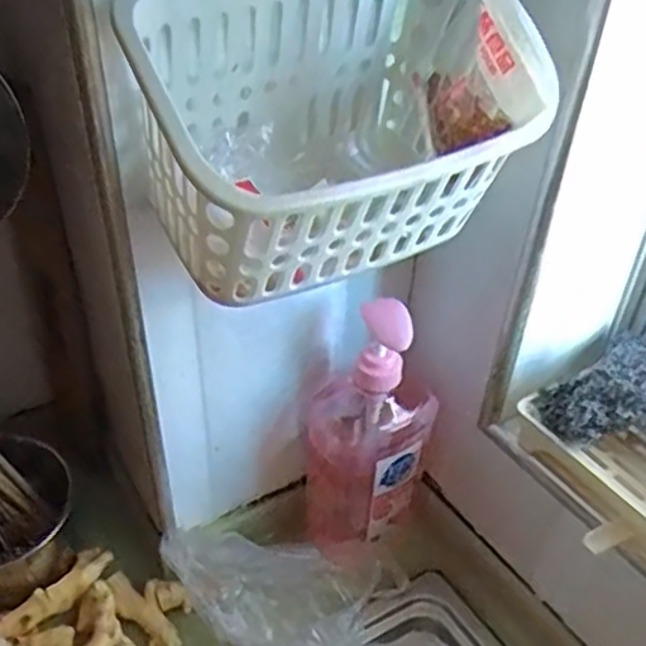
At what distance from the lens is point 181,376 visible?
0.556 meters

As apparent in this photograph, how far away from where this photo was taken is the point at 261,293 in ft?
1.348

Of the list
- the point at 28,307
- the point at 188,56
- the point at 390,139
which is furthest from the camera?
the point at 28,307

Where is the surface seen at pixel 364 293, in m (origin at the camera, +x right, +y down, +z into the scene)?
(0.031, -0.021, 0.604)

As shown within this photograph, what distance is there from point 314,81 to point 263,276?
14.5cm

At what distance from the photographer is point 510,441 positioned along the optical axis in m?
0.602

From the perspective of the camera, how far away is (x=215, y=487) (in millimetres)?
652

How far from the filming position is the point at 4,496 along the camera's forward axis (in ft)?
2.212

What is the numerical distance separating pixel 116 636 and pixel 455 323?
15.40 inches

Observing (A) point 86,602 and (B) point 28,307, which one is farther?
(B) point 28,307

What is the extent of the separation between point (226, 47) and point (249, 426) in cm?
31.6

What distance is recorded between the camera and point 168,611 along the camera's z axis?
0.636 metres

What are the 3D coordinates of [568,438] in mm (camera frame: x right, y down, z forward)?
(166, 80, 537)

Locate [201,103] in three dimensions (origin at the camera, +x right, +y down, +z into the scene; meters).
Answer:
(-0.069, -0.122, 0.436)

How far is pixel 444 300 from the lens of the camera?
640 millimetres

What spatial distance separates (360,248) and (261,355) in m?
0.190

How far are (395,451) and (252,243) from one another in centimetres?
28.5

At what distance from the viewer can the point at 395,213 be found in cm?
41.2

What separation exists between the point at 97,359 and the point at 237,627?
0.339m

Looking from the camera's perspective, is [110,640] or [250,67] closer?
[250,67]

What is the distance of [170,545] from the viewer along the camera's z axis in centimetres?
61.8

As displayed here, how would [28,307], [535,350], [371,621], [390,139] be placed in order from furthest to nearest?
[28,307]
[371,621]
[535,350]
[390,139]
